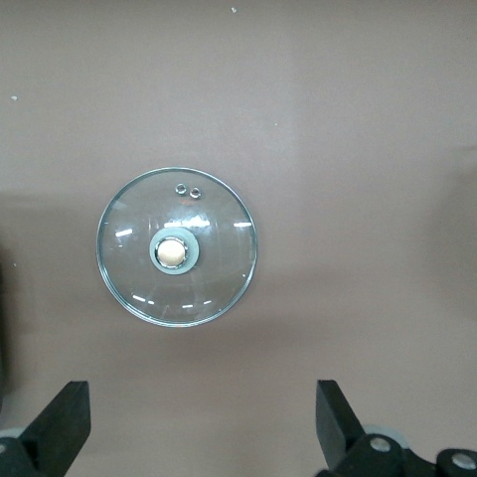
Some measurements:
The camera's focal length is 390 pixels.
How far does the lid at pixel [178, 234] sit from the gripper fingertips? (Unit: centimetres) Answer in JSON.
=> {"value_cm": 40.4}
